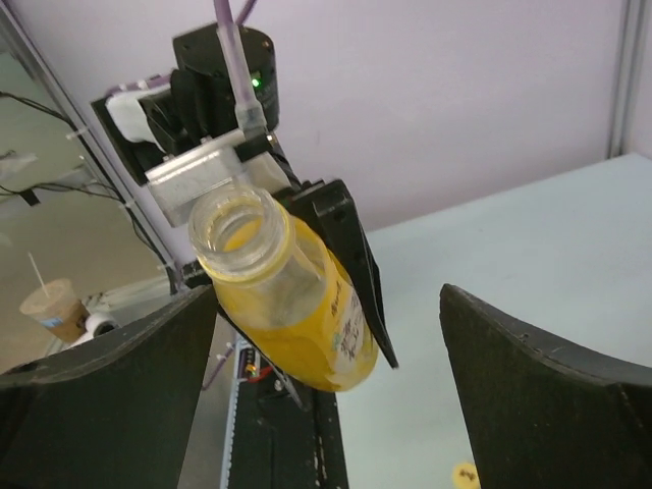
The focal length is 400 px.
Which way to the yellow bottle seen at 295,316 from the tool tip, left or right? Pretty sure it's left.
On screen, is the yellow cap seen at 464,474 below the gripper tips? Yes.
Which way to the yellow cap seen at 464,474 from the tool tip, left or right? Pretty sure it's right.
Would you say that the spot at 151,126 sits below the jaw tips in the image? No.
